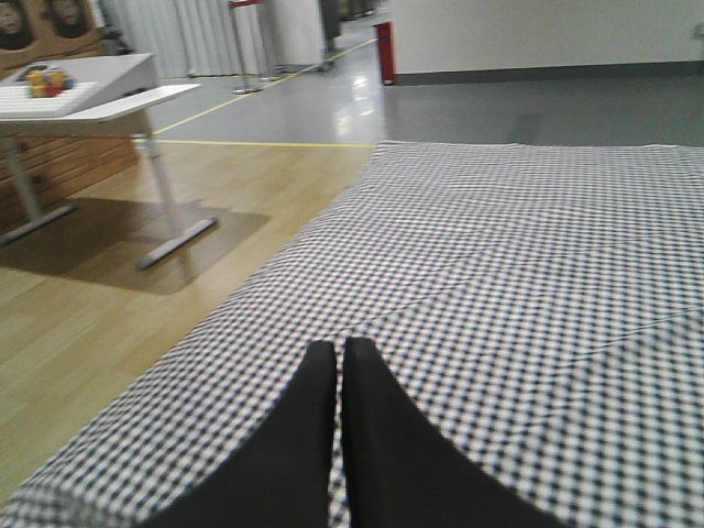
From the surface at column 453, row 208 to the surface at column 198, row 363 it is 72.2cm.
From where the picture was taken, the surface at column 453, row 208 is about 132.6cm away.
Of the surface at column 118, row 267 and the surface at column 198, row 363, nearest the camera position is the surface at column 198, row 363.
From the camera, the surface at column 83, row 182 is more distant than the surface at column 636, row 355 by 276.4cm.
As the crow flies, the surface at column 461, row 363 to the surface at column 83, row 182 is 333.7cm.
The surface at column 546, row 355 has a depth from the camera of 79.7cm.
